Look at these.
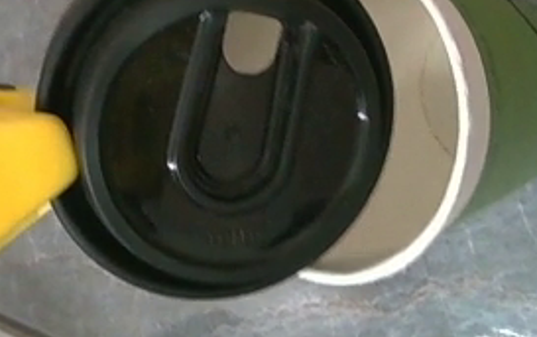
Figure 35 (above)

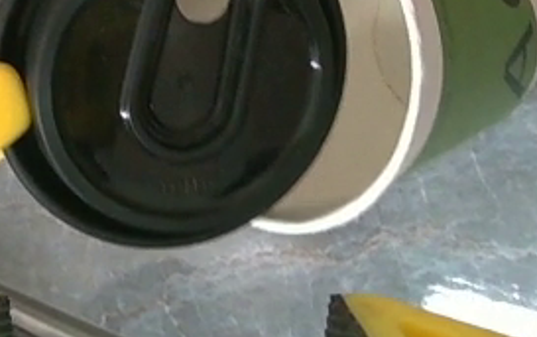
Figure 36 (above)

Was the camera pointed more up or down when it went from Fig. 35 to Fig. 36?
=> down
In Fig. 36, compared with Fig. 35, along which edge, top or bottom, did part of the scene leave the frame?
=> top
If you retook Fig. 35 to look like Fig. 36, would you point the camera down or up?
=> down
